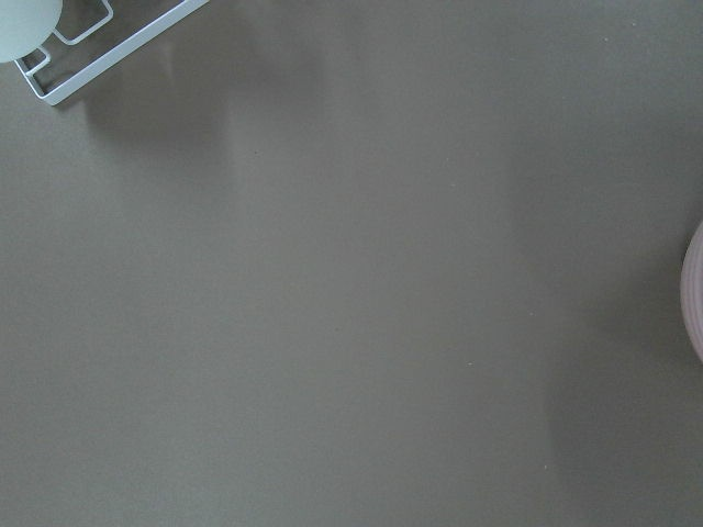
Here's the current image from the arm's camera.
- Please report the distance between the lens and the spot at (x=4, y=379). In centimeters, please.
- roughly 39.4 centimeters
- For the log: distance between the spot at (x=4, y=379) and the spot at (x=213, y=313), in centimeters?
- roughly 17.1 centimeters
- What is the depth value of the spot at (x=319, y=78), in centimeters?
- roughly 40.5 centimeters
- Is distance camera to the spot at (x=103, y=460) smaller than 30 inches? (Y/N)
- Y
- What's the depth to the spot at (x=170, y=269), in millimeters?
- roughly 397 millimeters
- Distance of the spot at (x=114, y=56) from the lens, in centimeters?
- roughly 40.8 centimeters
